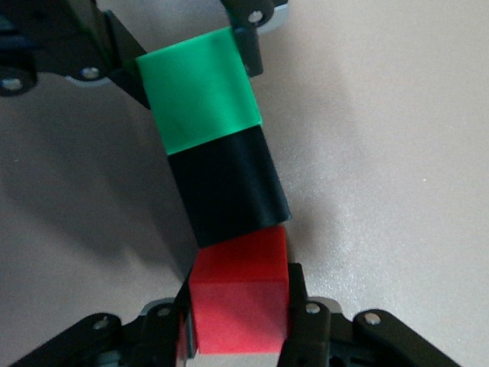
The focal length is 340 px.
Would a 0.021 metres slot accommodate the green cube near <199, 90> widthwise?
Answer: No
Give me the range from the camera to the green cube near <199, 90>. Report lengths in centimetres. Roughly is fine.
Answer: 12 centimetres
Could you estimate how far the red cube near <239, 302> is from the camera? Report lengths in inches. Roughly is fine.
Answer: 5 inches
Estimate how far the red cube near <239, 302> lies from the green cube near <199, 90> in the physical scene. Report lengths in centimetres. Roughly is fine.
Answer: 8 centimetres
